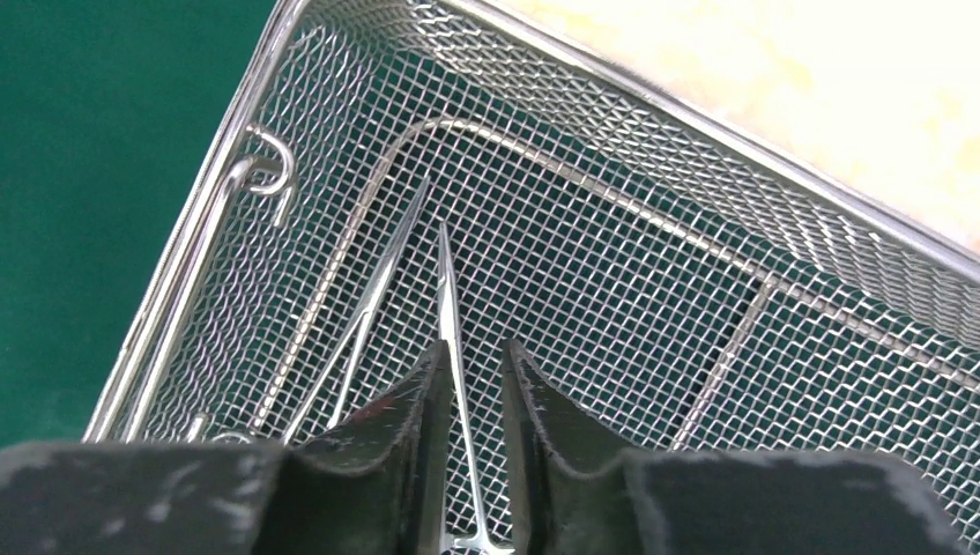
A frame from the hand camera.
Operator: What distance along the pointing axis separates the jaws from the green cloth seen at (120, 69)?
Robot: Approx. 11.9 centimeters.
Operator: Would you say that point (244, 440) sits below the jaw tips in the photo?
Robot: Yes.
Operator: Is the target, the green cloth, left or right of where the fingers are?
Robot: Left.
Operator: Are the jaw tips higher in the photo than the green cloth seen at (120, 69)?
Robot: No.
